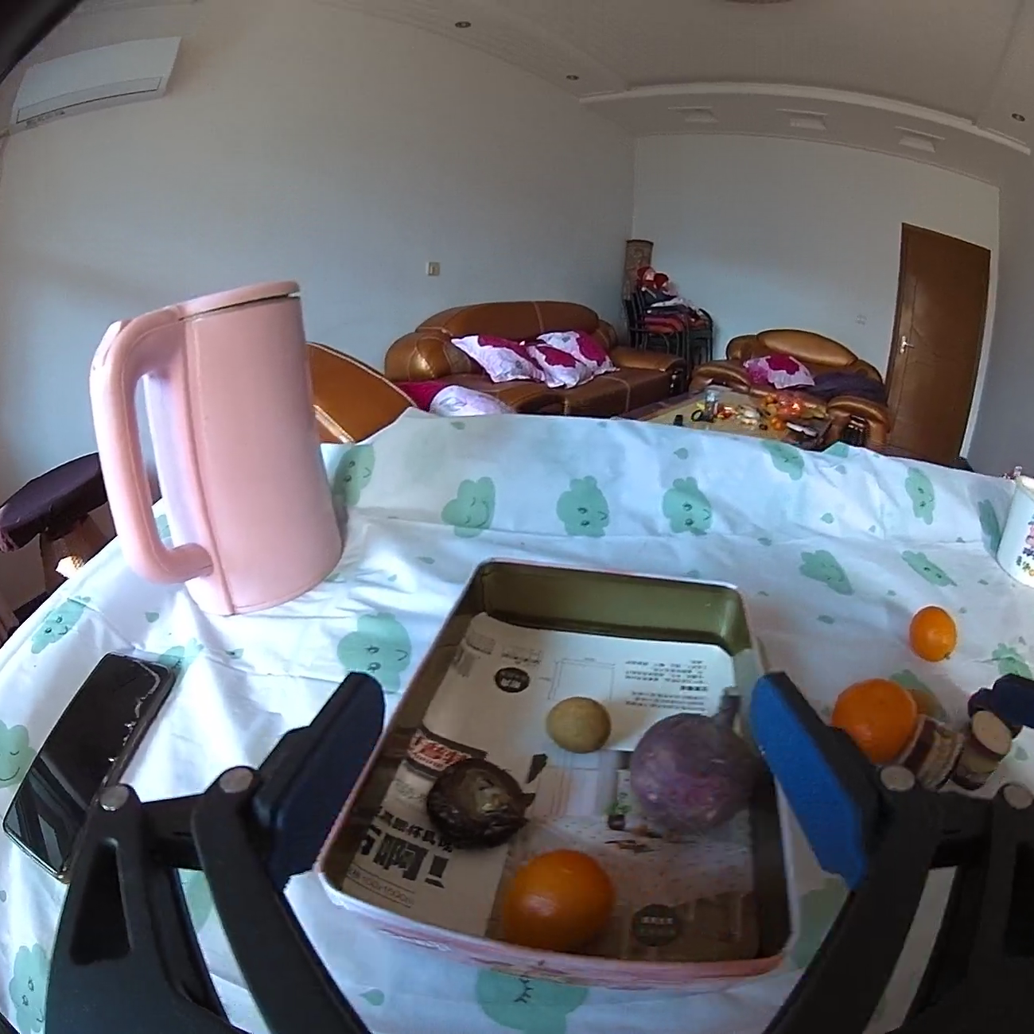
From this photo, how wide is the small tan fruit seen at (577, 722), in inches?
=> 1.1in
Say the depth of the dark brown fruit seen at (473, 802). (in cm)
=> 16.1cm
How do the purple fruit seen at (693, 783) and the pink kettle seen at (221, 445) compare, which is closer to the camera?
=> the purple fruit
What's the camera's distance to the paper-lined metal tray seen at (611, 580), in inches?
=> 10.5in
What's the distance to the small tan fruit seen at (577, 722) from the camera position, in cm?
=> 20.1cm
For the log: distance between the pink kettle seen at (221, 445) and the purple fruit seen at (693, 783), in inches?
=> 12.1in
